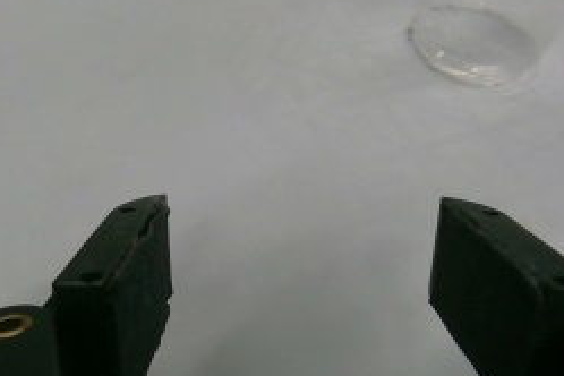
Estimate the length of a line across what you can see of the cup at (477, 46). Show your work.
Physical size ≈ 4.7 cm
Edges: (412, 24), (532, 65)
Size in pixels = √((532 − 412)² + (65 − 24)²) = 127 px
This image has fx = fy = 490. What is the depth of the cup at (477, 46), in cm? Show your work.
Depth = focal length × physical size ÷ size in pixels = 490 × 4.7 ÷ 127 = 18.1 cm
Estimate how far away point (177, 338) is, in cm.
12.6
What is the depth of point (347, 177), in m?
0.155
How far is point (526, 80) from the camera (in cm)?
18.0
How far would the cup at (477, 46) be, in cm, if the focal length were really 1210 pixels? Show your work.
Depth = focal length × physical size ÷ size in pixels = 1210 × 4.7 ÷ 127 = 44.8 cm
